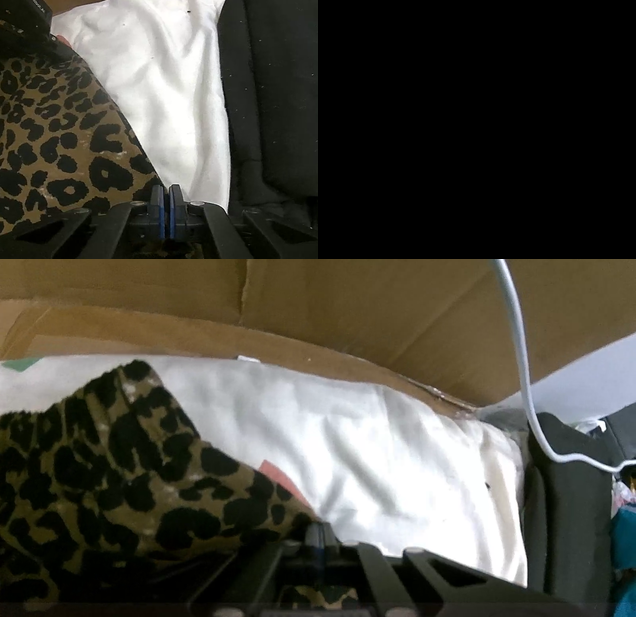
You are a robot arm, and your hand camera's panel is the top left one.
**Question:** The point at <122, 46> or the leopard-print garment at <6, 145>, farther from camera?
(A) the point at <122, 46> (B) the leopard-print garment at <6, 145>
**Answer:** A

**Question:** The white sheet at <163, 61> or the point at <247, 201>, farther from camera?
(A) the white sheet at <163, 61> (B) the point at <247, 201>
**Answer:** A

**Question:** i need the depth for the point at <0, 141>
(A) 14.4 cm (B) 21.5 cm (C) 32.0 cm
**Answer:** B

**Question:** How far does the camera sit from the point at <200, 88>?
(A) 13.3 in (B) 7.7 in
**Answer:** B

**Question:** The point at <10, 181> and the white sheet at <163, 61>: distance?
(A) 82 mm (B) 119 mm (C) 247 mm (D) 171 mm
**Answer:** D

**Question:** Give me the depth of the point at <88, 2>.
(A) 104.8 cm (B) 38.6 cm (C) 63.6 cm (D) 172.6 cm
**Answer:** B

